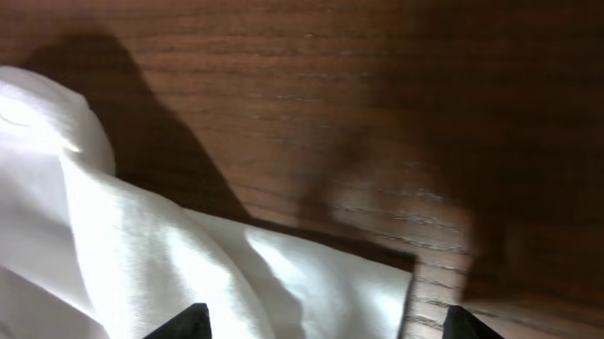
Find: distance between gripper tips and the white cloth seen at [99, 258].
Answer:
7.5 cm
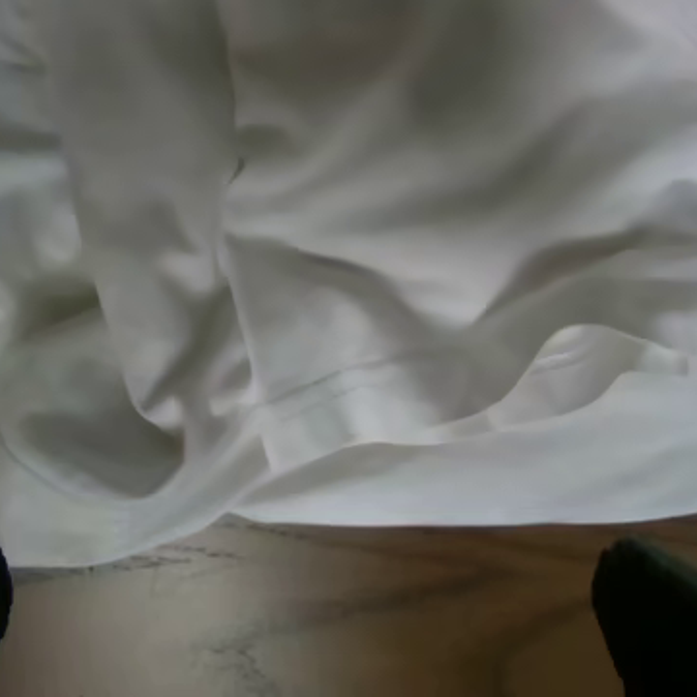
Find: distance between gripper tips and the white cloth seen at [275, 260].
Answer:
11.0 cm
